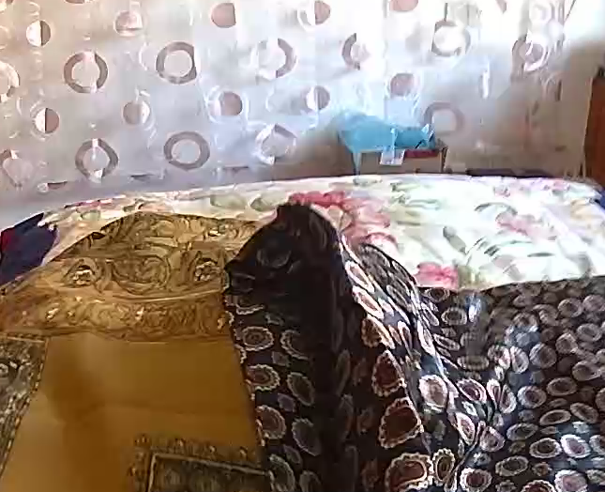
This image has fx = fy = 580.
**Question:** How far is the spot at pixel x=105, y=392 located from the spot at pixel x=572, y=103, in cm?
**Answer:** 229.7 cm.

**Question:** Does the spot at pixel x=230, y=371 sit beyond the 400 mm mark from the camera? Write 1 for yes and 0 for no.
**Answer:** 0

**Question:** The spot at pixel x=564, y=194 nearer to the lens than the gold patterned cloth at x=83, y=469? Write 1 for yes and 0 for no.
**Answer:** 0

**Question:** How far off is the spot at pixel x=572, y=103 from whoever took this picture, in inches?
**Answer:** 82.9 in.

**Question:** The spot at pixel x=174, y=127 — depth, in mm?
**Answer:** 1994 mm.

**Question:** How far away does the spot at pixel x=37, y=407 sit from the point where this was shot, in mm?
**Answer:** 213 mm.

